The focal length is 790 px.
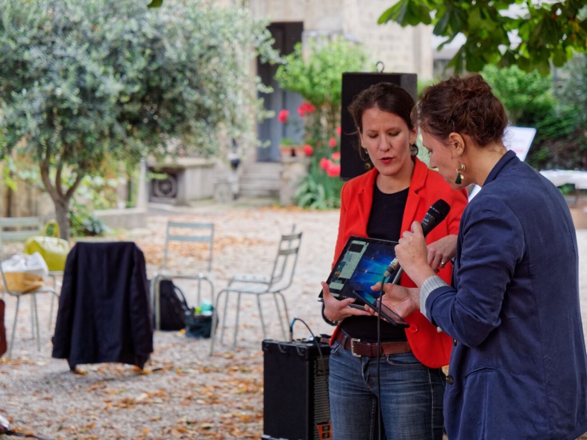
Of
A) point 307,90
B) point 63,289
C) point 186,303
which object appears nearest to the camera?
point 63,289

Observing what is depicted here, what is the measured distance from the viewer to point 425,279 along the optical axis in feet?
6.75

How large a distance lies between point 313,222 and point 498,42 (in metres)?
10.7

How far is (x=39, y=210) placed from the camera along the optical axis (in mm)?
12688

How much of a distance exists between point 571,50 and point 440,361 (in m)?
4.06

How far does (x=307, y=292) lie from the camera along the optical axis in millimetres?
9641

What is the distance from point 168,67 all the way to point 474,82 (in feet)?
28.3

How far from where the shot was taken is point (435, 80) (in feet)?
8.23

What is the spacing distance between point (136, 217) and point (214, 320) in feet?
26.1

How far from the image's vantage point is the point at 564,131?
62.4 feet

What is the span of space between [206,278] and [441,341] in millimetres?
5303

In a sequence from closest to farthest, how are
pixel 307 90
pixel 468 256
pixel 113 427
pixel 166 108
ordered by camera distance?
1. pixel 468 256
2. pixel 113 427
3. pixel 166 108
4. pixel 307 90

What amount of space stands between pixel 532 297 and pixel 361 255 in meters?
0.76

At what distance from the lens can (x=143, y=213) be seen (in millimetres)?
14648

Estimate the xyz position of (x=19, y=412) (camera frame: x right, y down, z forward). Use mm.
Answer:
(-1879, 1322, 5391)

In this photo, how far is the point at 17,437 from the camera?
486 centimetres

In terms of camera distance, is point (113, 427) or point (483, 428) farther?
point (113, 427)

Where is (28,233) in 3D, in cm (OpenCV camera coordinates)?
(-277, 15, 821)

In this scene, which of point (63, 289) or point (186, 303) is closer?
point (63, 289)

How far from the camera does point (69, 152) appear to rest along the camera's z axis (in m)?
9.88

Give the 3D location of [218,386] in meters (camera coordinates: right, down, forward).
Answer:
(-0.57, 1.28, 6.05)

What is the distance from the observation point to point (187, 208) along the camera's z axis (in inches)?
719

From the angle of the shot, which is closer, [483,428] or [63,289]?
[483,428]
